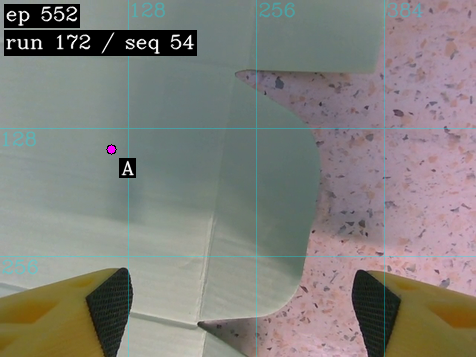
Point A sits 7.5 centimeters from the gripper's fingertips.
